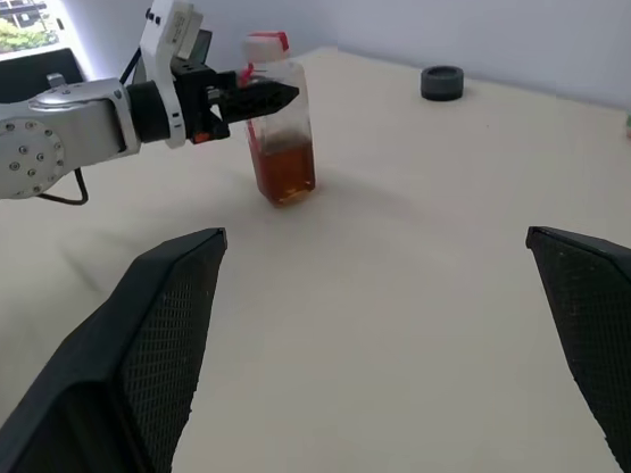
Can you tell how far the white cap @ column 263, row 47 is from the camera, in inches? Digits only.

14.5

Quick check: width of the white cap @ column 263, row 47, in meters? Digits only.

0.024

